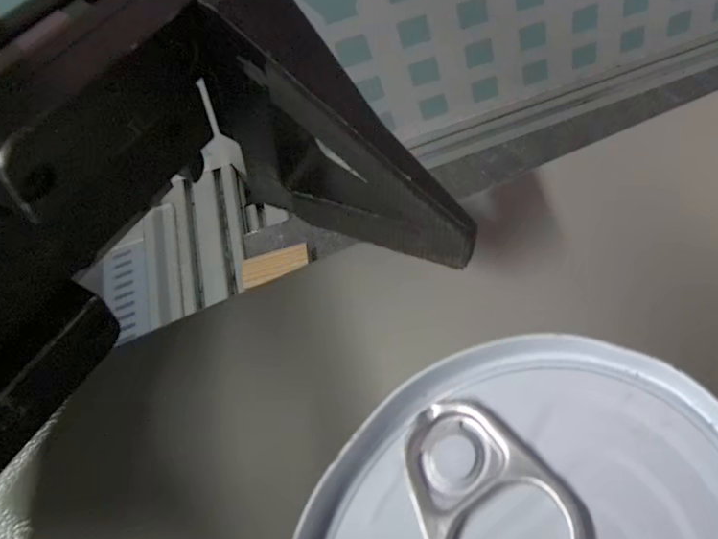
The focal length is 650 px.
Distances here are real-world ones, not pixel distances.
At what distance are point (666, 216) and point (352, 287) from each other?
9.3 cm

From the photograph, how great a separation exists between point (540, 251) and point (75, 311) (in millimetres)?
116

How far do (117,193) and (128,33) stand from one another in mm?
39

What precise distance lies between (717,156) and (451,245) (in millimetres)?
89

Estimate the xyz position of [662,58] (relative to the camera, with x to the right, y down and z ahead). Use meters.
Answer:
(0.356, -0.235, 0.692)

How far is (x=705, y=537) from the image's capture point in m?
0.082

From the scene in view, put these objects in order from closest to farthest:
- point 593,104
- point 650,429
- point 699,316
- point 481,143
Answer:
point 650,429, point 699,316, point 593,104, point 481,143

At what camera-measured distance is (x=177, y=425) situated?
0.619 feet

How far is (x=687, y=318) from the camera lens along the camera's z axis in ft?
0.514

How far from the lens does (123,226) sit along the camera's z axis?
0.185 meters

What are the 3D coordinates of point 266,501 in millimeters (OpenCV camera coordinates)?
(-20, 53, 172)

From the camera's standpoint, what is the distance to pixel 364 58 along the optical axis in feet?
2.124

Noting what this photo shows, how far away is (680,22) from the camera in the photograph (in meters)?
0.665

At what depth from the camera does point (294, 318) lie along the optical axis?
193 mm

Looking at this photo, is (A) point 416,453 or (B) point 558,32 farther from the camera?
(B) point 558,32

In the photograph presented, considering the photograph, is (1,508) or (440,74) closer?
(1,508)

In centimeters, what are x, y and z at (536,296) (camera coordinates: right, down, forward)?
(4.9, 0.7, 17.3)

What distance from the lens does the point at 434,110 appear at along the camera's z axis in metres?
0.714

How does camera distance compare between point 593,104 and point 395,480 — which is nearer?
point 395,480

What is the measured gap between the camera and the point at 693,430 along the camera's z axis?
0.088m

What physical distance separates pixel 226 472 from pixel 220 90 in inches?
3.55

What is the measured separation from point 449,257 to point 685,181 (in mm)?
76

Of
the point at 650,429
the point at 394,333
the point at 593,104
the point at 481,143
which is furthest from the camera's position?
the point at 481,143
